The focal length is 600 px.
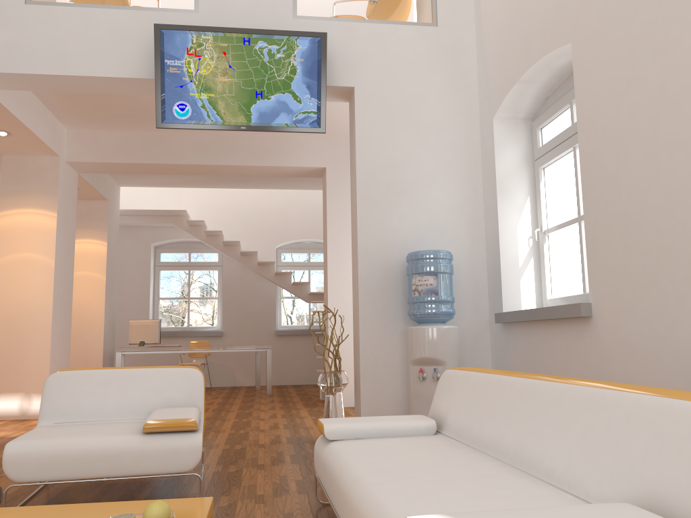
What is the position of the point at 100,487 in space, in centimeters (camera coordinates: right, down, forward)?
(-139, 129, 339)

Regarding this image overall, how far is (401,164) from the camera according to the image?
17.0ft

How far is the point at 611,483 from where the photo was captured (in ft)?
5.01

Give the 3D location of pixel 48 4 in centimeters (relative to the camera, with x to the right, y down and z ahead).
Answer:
(-247, -211, 497)

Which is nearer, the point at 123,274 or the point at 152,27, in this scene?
the point at 152,27

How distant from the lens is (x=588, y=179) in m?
3.53

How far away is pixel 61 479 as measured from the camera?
2838 mm

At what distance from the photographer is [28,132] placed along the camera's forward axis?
20.3 feet

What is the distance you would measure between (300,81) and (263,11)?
79 centimetres

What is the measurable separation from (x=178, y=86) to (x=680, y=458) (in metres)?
4.50

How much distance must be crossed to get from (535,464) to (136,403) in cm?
244

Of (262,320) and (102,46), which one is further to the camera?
(262,320)

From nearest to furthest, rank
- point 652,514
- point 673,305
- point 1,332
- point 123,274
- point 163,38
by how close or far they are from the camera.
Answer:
point 652,514, point 673,305, point 163,38, point 1,332, point 123,274

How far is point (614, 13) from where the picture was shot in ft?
10.7

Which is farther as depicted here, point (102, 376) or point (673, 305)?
point (102, 376)

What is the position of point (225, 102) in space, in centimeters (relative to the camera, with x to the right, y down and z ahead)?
(-99, -129, 492)

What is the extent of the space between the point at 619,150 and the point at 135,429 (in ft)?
9.77

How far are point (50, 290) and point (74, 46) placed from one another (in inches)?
119

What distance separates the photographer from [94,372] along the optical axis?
11.6ft

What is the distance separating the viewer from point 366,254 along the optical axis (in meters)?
5.02

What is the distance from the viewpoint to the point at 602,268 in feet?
11.1

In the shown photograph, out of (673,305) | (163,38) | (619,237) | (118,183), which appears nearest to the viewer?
(673,305)

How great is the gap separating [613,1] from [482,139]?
203cm
